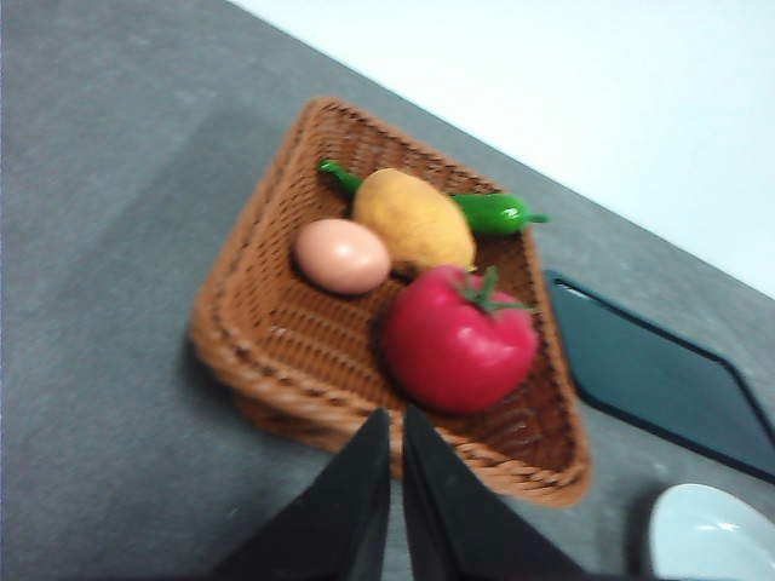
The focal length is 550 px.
Q1. Pushing the pale egg located at (343, 254) in a straight line until it touches the green pepper located at (491, 212): which way does the pale egg located at (343, 254) travel in the camera's view, left or right?
A1. right

Q2. Which way would a fan aimed from the green pepper located at (491, 212) at the pale egg located at (343, 254) push the air, right or left as seen by the camera?
A2. left

